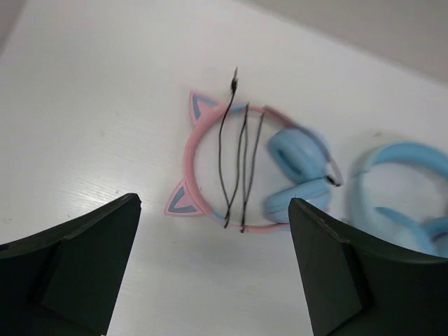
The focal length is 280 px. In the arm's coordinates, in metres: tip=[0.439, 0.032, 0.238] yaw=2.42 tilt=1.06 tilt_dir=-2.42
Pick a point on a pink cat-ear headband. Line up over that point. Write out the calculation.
Pink cat-ear headband: pixel (187, 202)
Where the gripper would land: (182, 209)
Gap right in the picture ≈ 0.006 m
Gap up in the picture ≈ 0.010 m
Picture right, in the arm's axes = (cos(yaw), sin(yaw)) = (cos(2.42), sin(2.42)) = (-0.751, 0.661)
Picture up, in the arm's axes = (-sin(yaw), cos(yaw)) = (-0.661, -0.751)
Move = gap right * picture right + gap up * picture up = 0.006 * (-0.751, 0.661) + 0.010 * (-0.661, -0.751) = (-0.011, -0.004) m
Goal = tip + move = (0.439, 0.032) + (-0.011, -0.004) = (0.428, 0.028) m
Length of the move = sqrt((-0.011)^2 + (-0.004)^2) = 0.012 m
Lined up already (within 0.02 m)? 0.012 < 0.02, so yes
